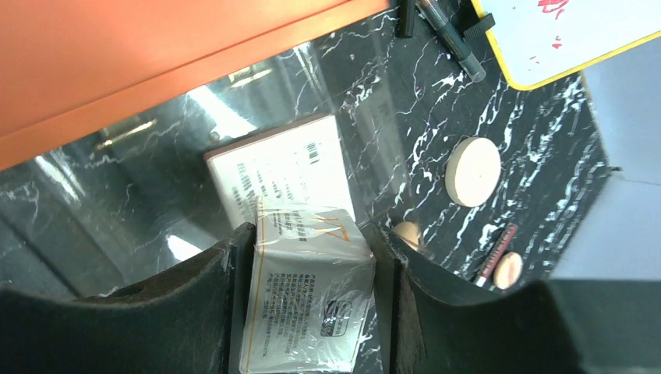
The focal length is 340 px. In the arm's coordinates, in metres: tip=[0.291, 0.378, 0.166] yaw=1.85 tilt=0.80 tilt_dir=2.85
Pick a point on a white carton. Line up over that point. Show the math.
White carton: at (312, 265)
Where the gripper would land: (313, 230)
Gap right in the image: about -0.015 m
Gap up in the image: about -0.002 m
Image right, in the arm's axes = (cos(yaw), sin(yaw)) = (cos(1.85), sin(1.85)) = (-0.276, 0.961)
Image up, in the arm's axes = (-sin(yaw), cos(yaw)) = (-0.961, -0.276)
Move = gap right * image right + gap up * image up = -0.015 * (-0.276, 0.961) + (-0.002) * (-0.961, -0.276) = (0.006, -0.014) m
Goal = tip + move = (0.291, 0.378) + (0.006, -0.014) = (0.297, 0.364) m
Distance to move = sqrt(0.006^2 + (-0.014)^2) = 0.015 m
Already lined up (within 0.02 m)? 0.015 < 0.02, so yes
